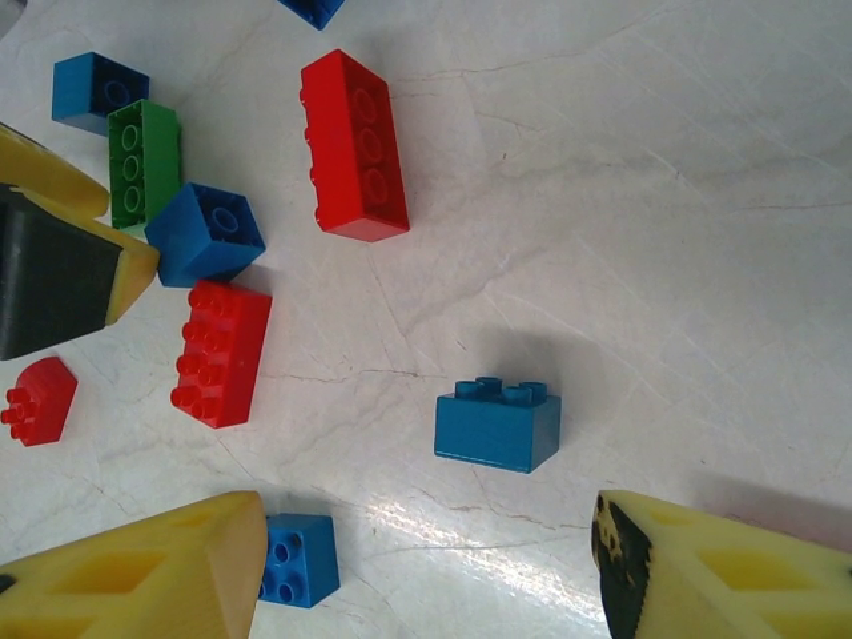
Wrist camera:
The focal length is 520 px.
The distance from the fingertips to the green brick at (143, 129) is twenty-six centimetres.
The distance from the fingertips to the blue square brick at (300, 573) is fifteen centimetres.
